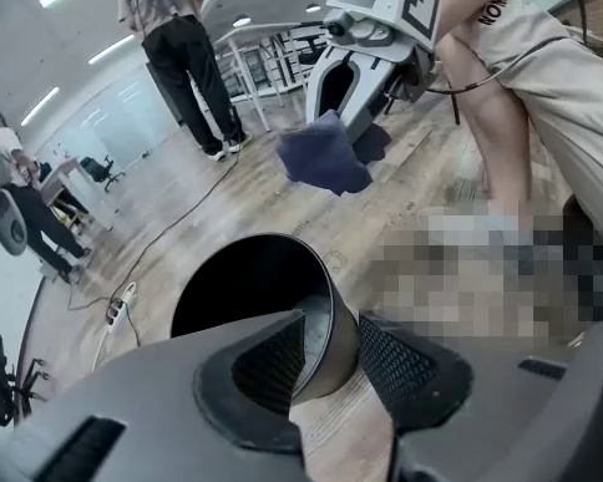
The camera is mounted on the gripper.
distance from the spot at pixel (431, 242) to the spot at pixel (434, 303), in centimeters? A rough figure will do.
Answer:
They're about 17 cm apart.
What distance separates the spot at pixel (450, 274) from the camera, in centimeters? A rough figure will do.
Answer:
It's 36 cm away.
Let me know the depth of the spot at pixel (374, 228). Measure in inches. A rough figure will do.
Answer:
It's about 20 in away.
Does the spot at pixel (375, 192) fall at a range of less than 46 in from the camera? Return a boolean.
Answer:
True
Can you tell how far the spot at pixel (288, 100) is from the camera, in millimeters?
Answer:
Roughly 1902 mm from the viewpoint.
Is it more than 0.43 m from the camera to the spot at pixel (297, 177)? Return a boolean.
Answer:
False
